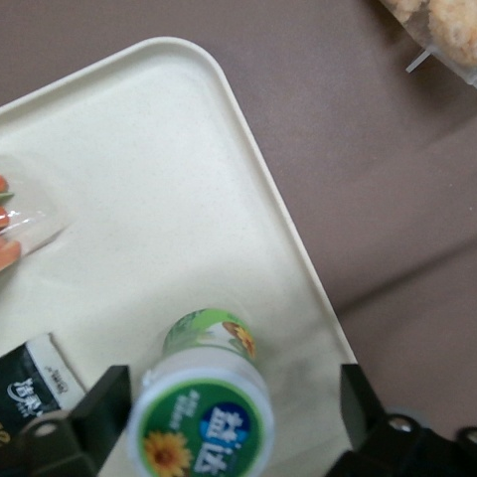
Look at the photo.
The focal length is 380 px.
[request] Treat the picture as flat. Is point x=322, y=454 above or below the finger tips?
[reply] below
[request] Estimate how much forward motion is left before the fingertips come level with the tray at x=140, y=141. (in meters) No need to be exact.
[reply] 0.08 m
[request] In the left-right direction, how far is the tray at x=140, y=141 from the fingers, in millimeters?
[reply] left by 60 mm
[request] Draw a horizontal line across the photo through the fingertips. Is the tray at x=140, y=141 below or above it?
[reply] above
